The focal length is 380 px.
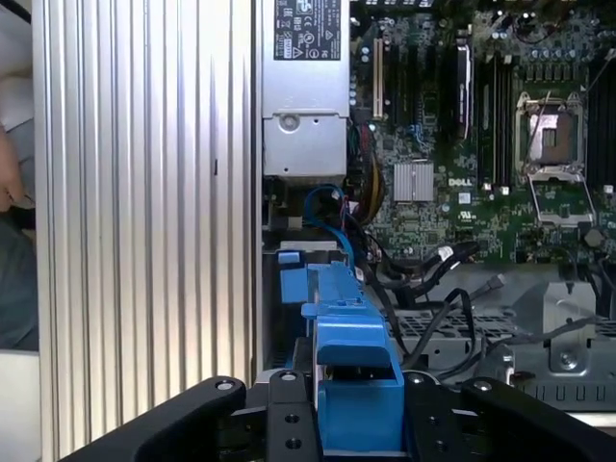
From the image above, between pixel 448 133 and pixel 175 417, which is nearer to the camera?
pixel 175 417

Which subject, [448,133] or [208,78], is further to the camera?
[208,78]

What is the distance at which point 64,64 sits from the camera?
456mm

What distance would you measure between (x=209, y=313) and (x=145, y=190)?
6.60 inches

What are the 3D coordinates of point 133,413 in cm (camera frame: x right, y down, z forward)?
(-21.7, 22.0, 46.6)

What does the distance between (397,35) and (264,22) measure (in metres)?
0.201

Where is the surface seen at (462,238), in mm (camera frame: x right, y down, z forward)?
(174, 3, 430)

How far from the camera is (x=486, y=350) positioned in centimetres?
33.1

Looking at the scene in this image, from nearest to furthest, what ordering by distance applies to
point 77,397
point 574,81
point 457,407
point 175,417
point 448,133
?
point 175,417
point 457,407
point 448,133
point 574,81
point 77,397

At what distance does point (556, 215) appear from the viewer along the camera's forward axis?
0.426 meters

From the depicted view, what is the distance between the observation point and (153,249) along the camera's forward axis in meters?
0.458

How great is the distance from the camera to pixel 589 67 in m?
0.420

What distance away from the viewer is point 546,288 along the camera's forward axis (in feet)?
1.156

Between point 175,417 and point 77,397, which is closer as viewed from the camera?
point 175,417

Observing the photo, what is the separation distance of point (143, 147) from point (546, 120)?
46.5cm

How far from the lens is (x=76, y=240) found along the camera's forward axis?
0.459 m

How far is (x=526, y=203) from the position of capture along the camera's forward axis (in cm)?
42.8

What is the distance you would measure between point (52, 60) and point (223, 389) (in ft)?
1.690

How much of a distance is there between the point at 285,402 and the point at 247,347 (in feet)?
1.253

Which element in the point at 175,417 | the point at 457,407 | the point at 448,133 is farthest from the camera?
the point at 448,133

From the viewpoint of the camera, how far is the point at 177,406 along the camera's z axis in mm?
96

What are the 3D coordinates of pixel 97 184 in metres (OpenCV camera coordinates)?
(-0.256, -0.062, 0.458)

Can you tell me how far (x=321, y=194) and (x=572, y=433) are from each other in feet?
0.961
